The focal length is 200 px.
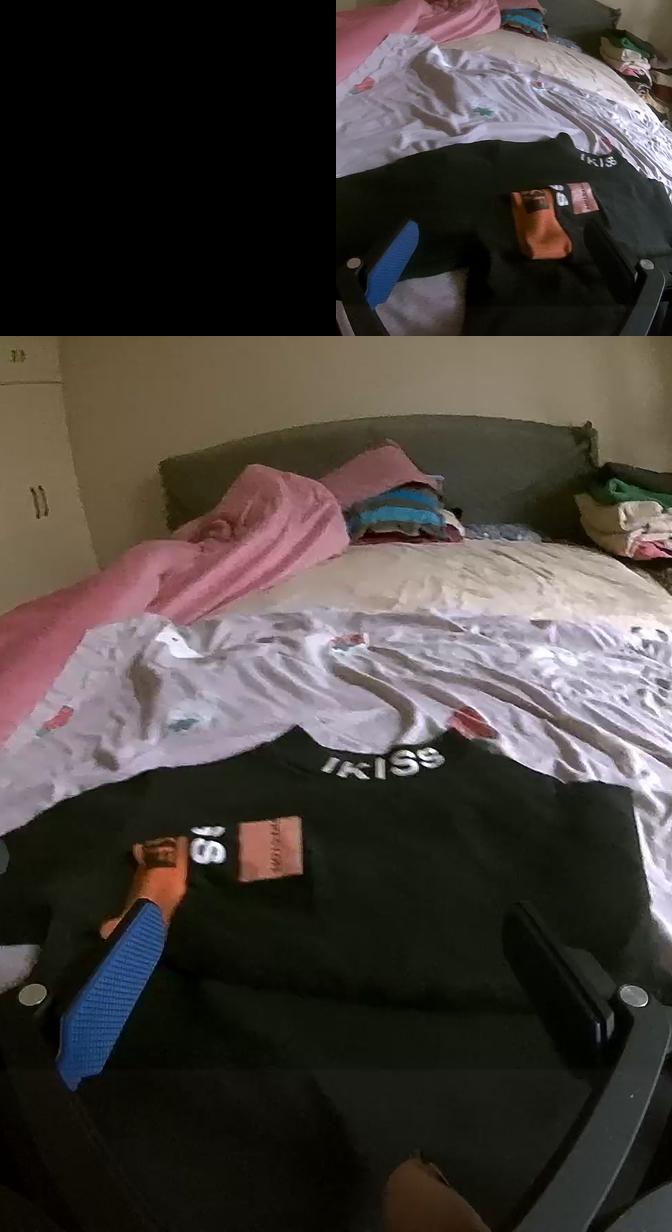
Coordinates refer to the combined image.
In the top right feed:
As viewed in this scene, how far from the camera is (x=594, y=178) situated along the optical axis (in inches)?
11.89

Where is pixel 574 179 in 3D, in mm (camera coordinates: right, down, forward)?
(102, 17, 284)

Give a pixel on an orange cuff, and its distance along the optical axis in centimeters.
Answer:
[541, 232], 21.3 centimeters

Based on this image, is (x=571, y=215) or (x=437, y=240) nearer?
(x=437, y=240)

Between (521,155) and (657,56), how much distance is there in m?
1.995

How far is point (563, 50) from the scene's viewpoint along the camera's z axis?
1.274 metres

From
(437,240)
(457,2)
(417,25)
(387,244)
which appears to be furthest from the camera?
(457,2)

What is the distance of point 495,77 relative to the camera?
456 mm

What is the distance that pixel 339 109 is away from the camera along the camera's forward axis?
27.1cm

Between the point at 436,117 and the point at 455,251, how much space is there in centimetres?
21.2

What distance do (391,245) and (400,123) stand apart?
265 mm

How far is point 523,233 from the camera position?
211mm

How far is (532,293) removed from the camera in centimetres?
16.3

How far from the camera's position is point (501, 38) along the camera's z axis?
39.40 inches

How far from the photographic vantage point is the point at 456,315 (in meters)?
0.139

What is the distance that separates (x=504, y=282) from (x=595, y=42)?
2.161 metres

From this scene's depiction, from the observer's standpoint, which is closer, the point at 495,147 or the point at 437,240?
the point at 437,240

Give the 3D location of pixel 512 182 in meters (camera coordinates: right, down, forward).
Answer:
(0.011, 0.018, 0.251)
